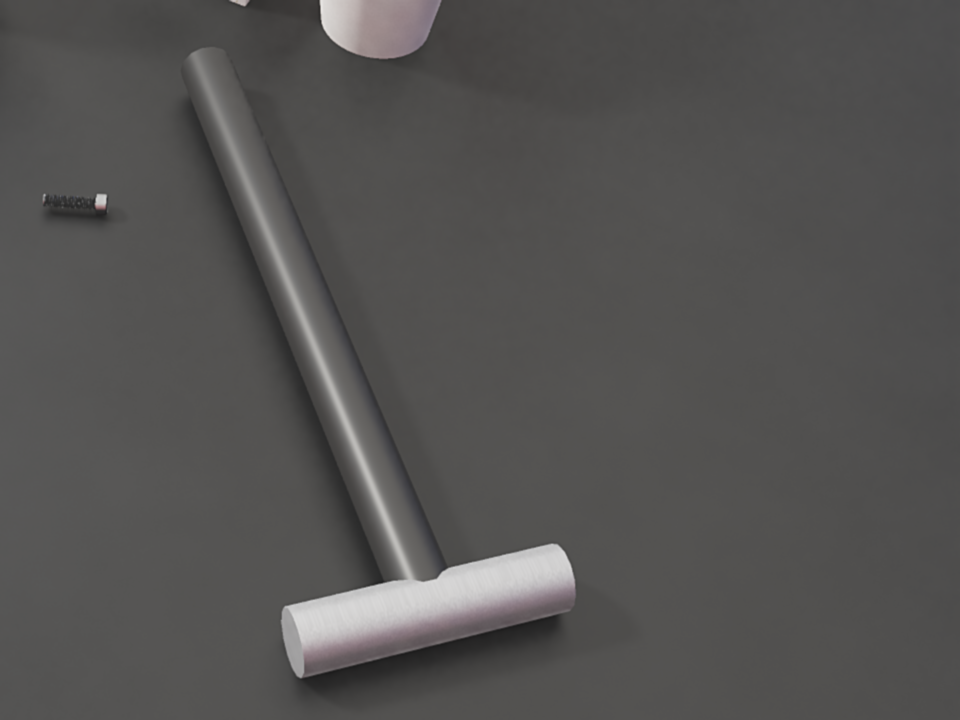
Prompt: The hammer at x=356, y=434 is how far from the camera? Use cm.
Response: 74.1 centimetres

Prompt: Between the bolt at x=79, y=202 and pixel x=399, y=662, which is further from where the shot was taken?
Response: The bolt at x=79, y=202

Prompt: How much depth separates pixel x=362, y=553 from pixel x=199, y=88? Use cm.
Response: 12.5 centimetres

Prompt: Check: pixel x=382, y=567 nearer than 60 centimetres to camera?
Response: No

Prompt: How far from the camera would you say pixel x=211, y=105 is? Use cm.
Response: 85.2 centimetres

